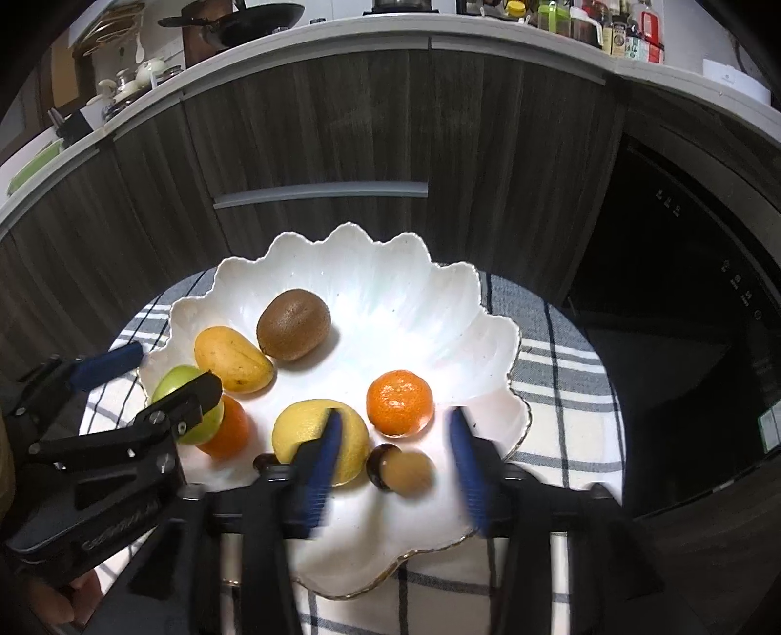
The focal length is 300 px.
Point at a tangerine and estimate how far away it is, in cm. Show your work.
Location: (399, 402)
Opposite edges: (393, 370), (406, 437)
Size in pixels = sqrt((406 - 393)**2 + (437 - 370)**2) = 68 px
Actual size ~ 4.5 cm
Distance from the camera = focal length * actual size / size in pixels = 300 * 4.5 / 68 = 19.9 cm
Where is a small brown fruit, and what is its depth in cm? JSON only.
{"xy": [407, 473], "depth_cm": 15.9}
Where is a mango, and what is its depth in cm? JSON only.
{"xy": [232, 360], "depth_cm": 21.2}
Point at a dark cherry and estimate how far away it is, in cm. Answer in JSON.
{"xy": [376, 464], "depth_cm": 17.1}
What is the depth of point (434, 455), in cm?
19.2
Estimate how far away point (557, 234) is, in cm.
63.6
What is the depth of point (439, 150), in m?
0.54
